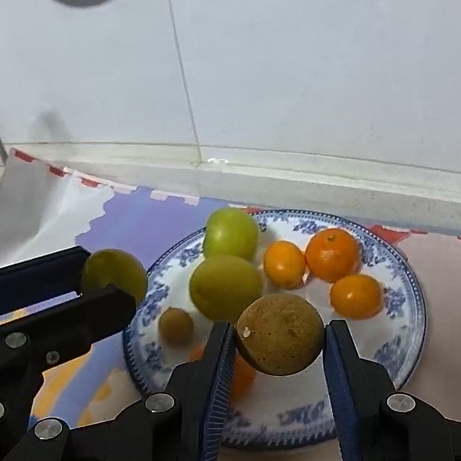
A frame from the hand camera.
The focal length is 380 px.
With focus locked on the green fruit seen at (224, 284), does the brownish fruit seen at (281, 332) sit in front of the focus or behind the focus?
in front of the focus
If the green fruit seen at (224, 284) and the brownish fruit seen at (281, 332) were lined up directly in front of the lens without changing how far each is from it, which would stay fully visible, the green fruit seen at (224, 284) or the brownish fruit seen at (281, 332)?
the brownish fruit
